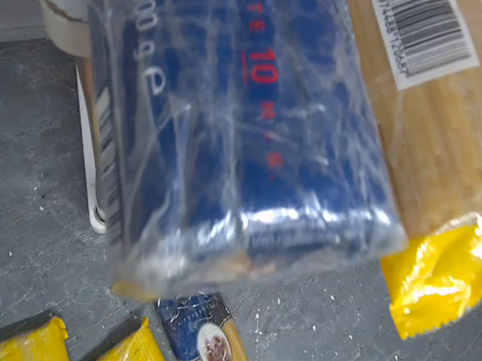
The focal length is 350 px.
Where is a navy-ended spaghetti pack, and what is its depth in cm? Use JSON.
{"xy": [246, 178], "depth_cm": 6.6}
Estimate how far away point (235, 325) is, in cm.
45.3
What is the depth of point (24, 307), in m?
0.387
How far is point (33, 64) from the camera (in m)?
0.458
